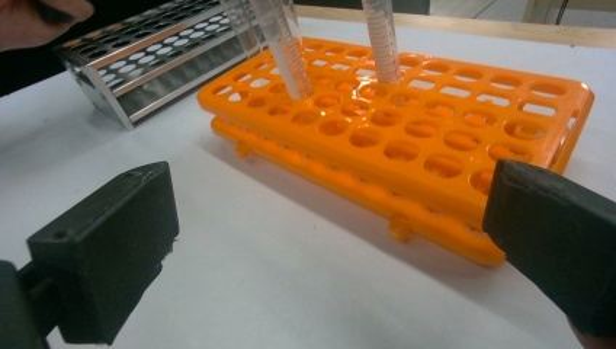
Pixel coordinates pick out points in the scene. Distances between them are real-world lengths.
Straight-line distance, the spot at pixel <215, 234> to the spot at pixel <377, 175>? Reply in plain English. The spot at pixel <215, 234> and the spot at pixel <377, 175> are 114 mm apart.
Estimate depth: the spot at pixel <350, 263>. Reply in plain English. The camera's distance to the spot at pixel <350, 263> comes out to 177 mm.
Need depth of the spot at pixel <176, 130> from the camera. Reply in plain English. The camera is separated from the spot at pixel <176, 130> by 312 mm.
